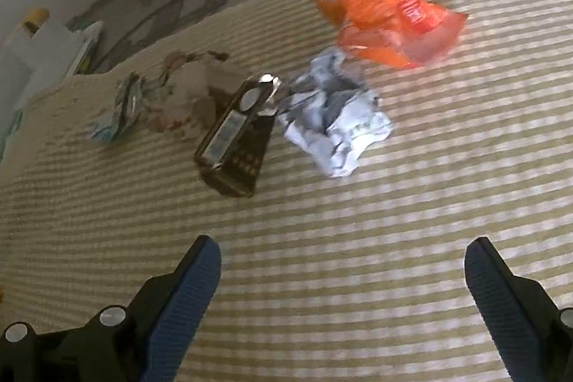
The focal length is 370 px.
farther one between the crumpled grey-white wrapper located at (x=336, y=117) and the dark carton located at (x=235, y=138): the dark carton
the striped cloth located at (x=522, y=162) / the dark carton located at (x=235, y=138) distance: 6.5 in
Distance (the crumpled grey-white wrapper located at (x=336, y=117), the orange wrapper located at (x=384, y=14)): 2.9 in
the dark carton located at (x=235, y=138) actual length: 3.0 in
